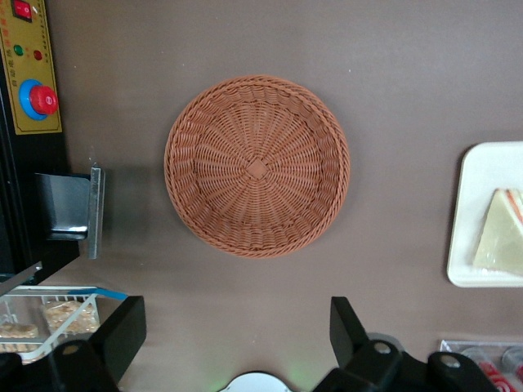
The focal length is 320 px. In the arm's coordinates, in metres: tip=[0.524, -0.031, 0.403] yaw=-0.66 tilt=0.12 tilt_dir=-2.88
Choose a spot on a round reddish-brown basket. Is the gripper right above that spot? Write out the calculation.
Round reddish-brown basket: pixel (257, 162)
Where the gripper would land: (271, 172)
Error right in the image ≈ -0.025 m
Error up in the image ≈ 0.016 m
Image right, in the arm's axes = (cos(yaw), sin(yaw)) = (cos(-0.66), sin(-0.66)) = (0.790, -0.613)
Image up, in the arm's axes = (-sin(yaw), cos(yaw)) = (0.613, 0.790)
Move = error right · image right + error up · image up = -0.025 · (0.790, -0.613) + 0.016 · (0.613, 0.790) = (-0.010, 0.028) m
Target = tip + move = (0.524, -0.031) + (-0.010, 0.028) = (0.514, -0.003) m
Distance to move = √((-0.010)² + 0.028²) = 0.030 m
Lined up (within 0.02 m)? 0.030 ≥ 0.02, so no
